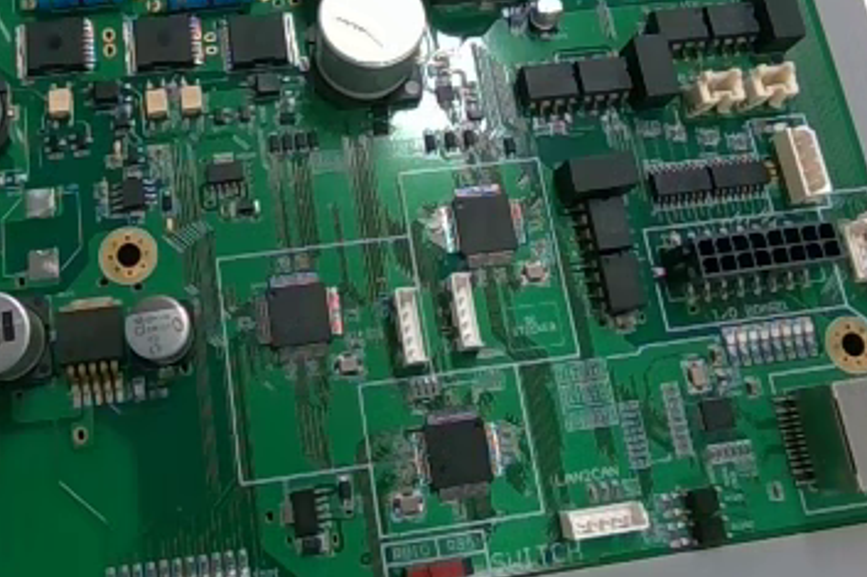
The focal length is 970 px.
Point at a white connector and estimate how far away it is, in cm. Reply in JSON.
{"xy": [801, 168], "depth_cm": 16.5}
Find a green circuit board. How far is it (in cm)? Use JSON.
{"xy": [298, 435], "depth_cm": 15.2}
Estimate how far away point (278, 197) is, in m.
0.162
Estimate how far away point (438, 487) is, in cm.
15.0
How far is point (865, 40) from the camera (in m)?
0.178
